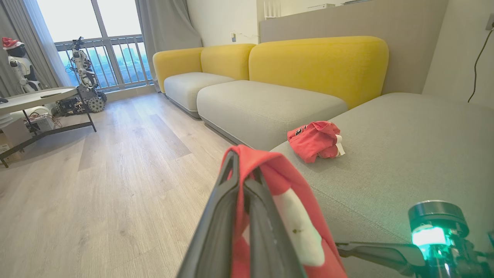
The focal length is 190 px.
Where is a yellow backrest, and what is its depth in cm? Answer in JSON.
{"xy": [335, 66], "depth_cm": 117.6}
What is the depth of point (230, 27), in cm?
249.5
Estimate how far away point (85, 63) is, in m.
2.495
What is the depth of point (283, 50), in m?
1.508
